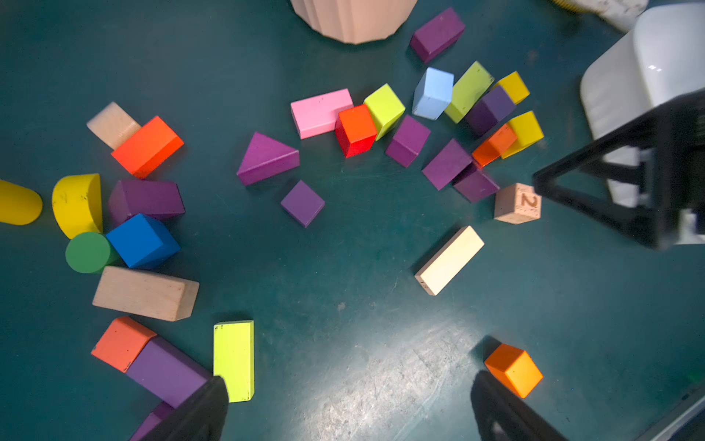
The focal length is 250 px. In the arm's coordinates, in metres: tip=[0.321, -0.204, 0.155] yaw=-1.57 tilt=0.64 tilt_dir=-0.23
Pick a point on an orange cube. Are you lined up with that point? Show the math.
Orange cube: pixel (510, 365)
Where the gripper would land, going straight down: (322, 320)
Error right in the image ≈ 0.173 m
Error up in the image ≈ -0.039 m
Image right, in the arm's axes = (cos(yaw), sin(yaw)) = (cos(-1.57), sin(-1.57)) = (0.001, -1.000)
Image up, in the arm's axes = (-sin(yaw), cos(yaw)) = (1.000, 0.001)
Move = error right × image right + error up × image up = 0.173 × (0.001, -1.000) + (-0.039) × (1.000, 0.001) = (-0.039, -0.173) m
Target = tip + move = (0.321, -0.204) + (-0.039, -0.173) = (0.282, -0.377) m
Distance to move = √((-0.039)² + (-0.173)²) = 0.177 m
Lined up (within 0.02 m)? 0.177 ≥ 0.02, so no
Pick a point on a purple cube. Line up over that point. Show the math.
Purple cube: pixel (412, 133)
Where the gripper would land, going straight down: (322, 320)
Error right in the image ≈ 0.082 m
Error up in the image ≈ 0.164 m
Image right, in the arm's axes = (cos(yaw), sin(yaw)) = (cos(-1.57), sin(-1.57)) = (0.001, -1.000)
Image up, in the arm's axes = (-sin(yaw), cos(yaw)) = (1.000, 0.001)
Move = error right × image right + error up × image up = 0.082 × (0.001, -1.000) + 0.164 × (1.000, 0.001) = (0.164, -0.082) m
Target = tip + move = (0.321, -0.204) + (0.164, -0.082) = (0.485, -0.286) m
Distance to move = √(0.164² + (-0.082)²) = 0.183 m
Already lined up (within 0.02 m)? 0.183 ≥ 0.02, so no
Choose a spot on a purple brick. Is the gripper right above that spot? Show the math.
Purple brick: pixel (434, 37)
Where the gripper would land, going straight down: (322, 320)
Error right in the image ≈ 0.116 m
Error up in the image ≈ 0.277 m
Image right, in the arm's axes = (cos(yaw), sin(yaw)) = (cos(-1.57), sin(-1.57)) = (0.001, -1.000)
Image up, in the arm's axes = (-sin(yaw), cos(yaw)) = (1.000, 0.001)
Move = error right × image right + error up × image up = 0.116 × (0.001, -1.000) + 0.277 × (1.000, 0.001) = (0.277, -0.116) m
Target = tip + move = (0.321, -0.204) + (0.277, -0.116) = (0.598, -0.320) m
Distance to move = √(0.277² + (-0.116)²) = 0.300 m
Lined up (within 0.02 m)? 0.300 ≥ 0.02, so no
